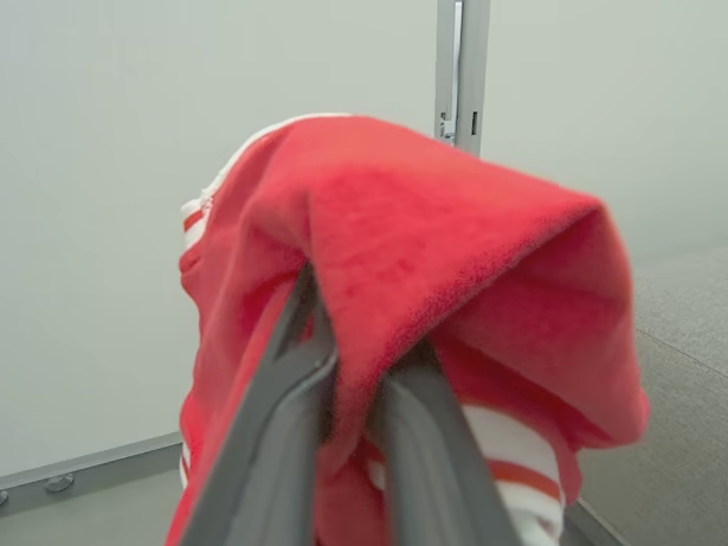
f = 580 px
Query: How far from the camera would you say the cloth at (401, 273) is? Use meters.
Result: Roughly 0.082 meters from the viewpoint.
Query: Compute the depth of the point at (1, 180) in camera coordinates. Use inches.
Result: It's 24.3 inches away.
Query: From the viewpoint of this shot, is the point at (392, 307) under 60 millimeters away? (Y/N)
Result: N
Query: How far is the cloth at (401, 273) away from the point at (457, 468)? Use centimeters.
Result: Best guess: 2.7 centimeters.
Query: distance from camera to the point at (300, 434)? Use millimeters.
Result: Maybe 71 millimeters.
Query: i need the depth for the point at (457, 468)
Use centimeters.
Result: Maybe 6.7 centimeters.
